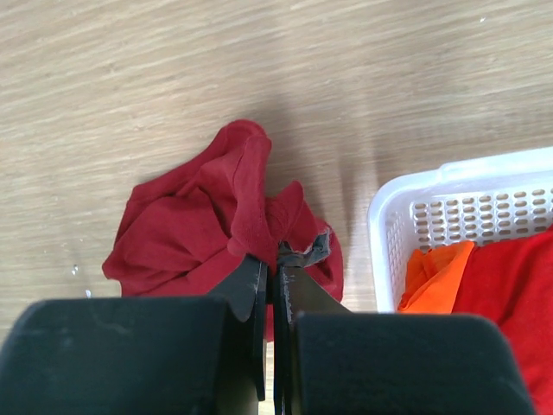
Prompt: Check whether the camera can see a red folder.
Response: no

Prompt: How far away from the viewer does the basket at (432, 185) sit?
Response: ~266 millimeters

